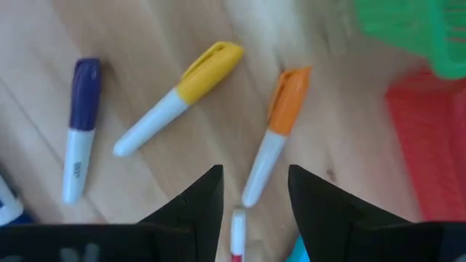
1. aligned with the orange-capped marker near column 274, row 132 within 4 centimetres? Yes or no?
yes
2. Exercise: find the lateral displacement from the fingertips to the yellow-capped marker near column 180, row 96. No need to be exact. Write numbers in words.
left four centimetres
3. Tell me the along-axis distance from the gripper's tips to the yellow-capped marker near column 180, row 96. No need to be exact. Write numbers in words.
two centimetres
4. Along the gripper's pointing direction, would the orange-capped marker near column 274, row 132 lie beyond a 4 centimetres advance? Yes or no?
no
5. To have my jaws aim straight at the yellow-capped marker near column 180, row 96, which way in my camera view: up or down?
up
